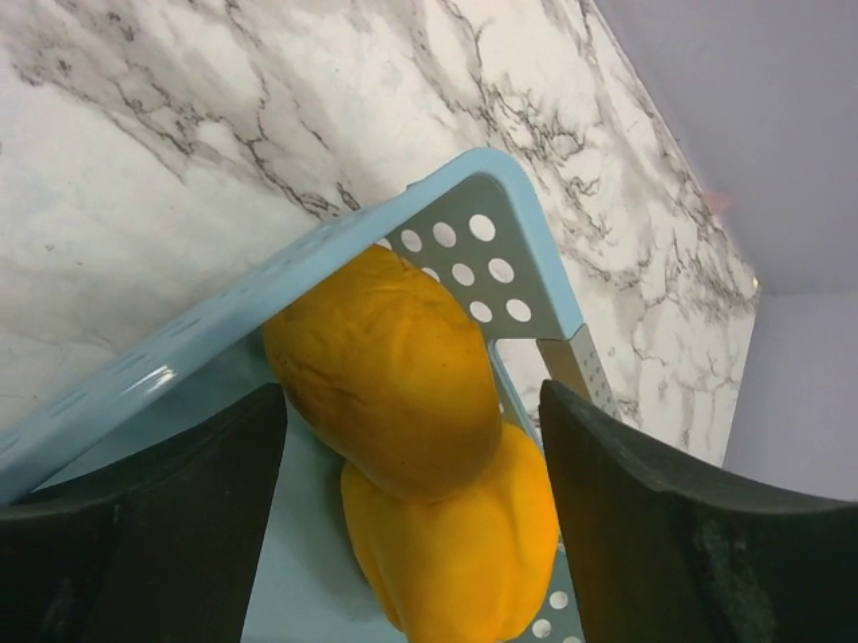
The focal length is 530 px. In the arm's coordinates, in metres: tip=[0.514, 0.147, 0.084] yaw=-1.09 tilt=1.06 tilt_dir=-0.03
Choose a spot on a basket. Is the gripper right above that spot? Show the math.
Basket: pixel (469, 224)
Where the gripper would land: (411, 393)
Error right in the picture ≈ 0.019 m
Error up in the picture ≈ 0.050 m
Picture right, in the arm's axes = (cos(yaw), sin(yaw)) = (cos(-1.09), sin(-1.09)) = (0.462, -0.887)
Picture up, in the arm's axes = (-sin(yaw), cos(yaw)) = (0.887, 0.462)
Move = error right · picture right + error up · picture up = 0.019 · (0.462, -0.887) + 0.050 · (0.887, 0.462) = (0.053, 0.006) m
Target = tip + move = (0.514, 0.147) + (0.053, 0.006) = (0.567, 0.153) m
Distance to move = √(0.053² + 0.006²) = 0.053 m
Lined up (within 0.02 m)? 0.053 ≥ 0.02, so no
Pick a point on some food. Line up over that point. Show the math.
Food: pixel (380, 358)
Where the gripper would land: (411, 393)
Error right in the picture ≈ -0.015 m
Error up in the picture ≈ 0.011 m
Picture right, in the arm's axes = (cos(yaw), sin(yaw)) = (cos(-1.09), sin(-1.09)) = (0.462, -0.887)
Picture up, in the arm's axes = (-sin(yaw), cos(yaw)) = (0.887, 0.462)
Move = error right · picture right + error up · picture up = -0.015 · (0.462, -0.887) + 0.011 · (0.887, 0.462) = (0.003, 0.018) m
Target = tip + move = (0.514, 0.147) + (0.003, 0.018) = (0.517, 0.165) m
Distance to move = √(0.003² + 0.018²) = 0.018 m
Lined up to begin with (within 0.02 m)? 0.018 < 0.02, so yes
